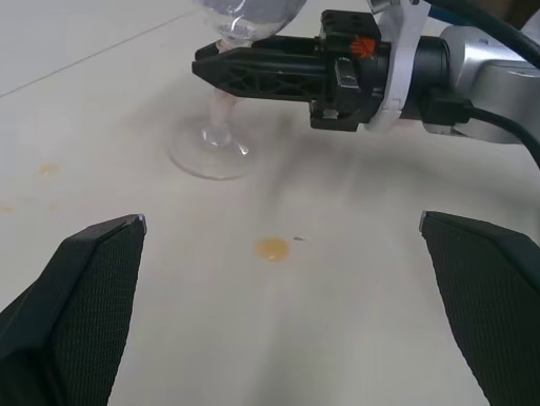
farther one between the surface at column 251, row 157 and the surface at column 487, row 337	The surface at column 251, row 157.
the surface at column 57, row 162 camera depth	239 millimeters.
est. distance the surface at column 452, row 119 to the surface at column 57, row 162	224 millimeters.
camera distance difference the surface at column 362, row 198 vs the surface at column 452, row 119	59 millimeters.
